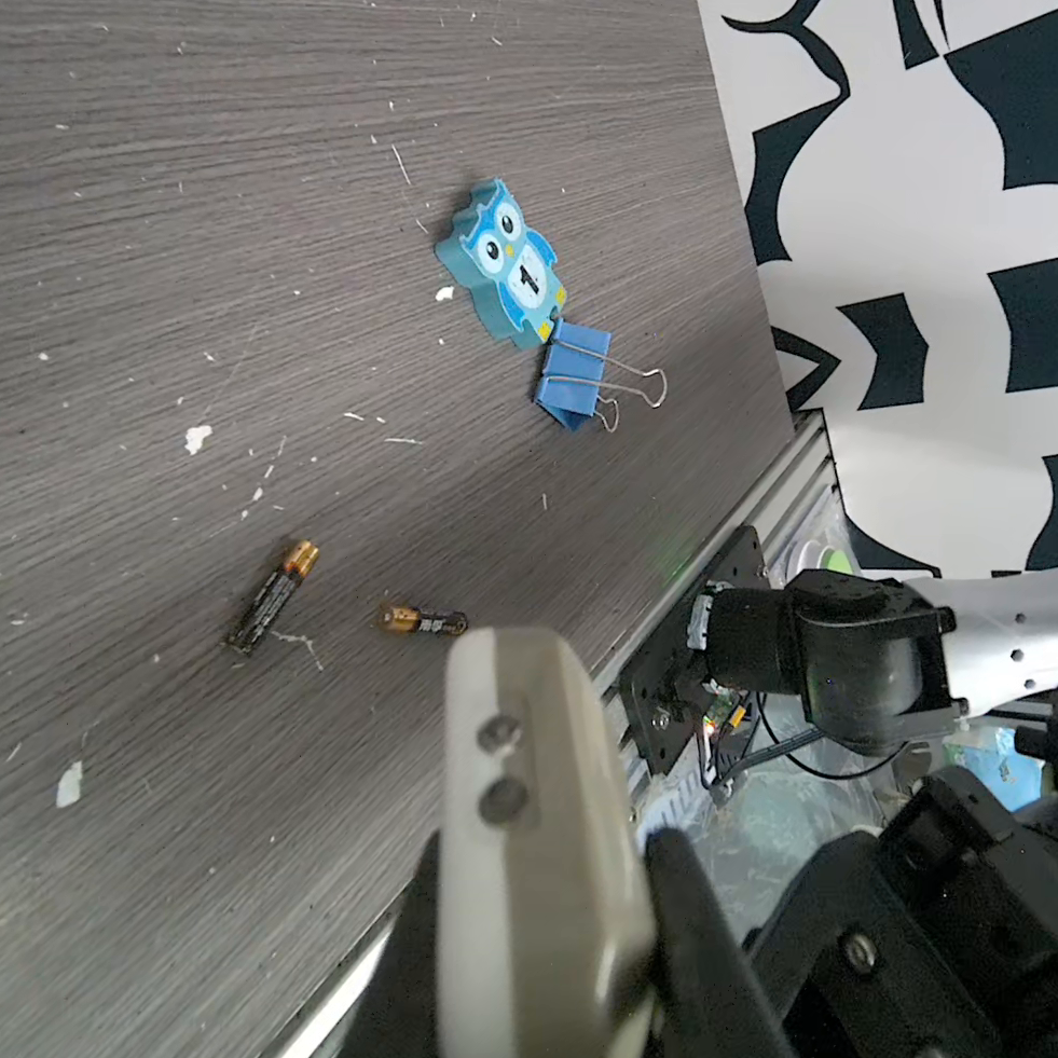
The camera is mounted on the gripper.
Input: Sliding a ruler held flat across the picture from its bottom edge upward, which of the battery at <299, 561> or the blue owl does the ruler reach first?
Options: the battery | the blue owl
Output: the battery
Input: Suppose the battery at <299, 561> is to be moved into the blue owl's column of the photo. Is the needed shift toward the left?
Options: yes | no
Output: no
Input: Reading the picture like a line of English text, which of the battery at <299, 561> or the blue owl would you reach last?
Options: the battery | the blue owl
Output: the blue owl
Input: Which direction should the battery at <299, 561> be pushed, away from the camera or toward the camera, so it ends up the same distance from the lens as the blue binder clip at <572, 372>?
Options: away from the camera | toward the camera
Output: away from the camera
